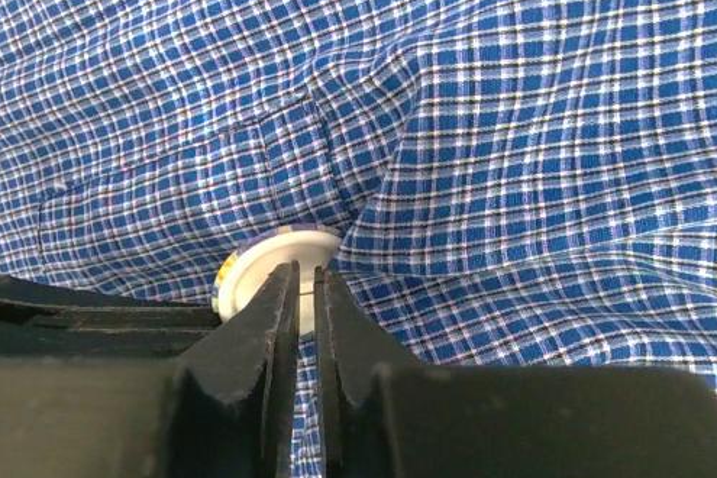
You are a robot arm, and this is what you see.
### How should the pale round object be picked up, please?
Grip it gently by its rim, avoiding the cloth.

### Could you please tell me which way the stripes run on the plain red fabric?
The fabric is blue and white checked.

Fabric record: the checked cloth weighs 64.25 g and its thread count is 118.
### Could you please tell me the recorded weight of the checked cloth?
64.25 g

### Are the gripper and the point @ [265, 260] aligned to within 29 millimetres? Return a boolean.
True

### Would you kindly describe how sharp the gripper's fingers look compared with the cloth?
The fingers look blurrier than the cloth.

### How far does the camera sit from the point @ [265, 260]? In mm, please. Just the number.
142

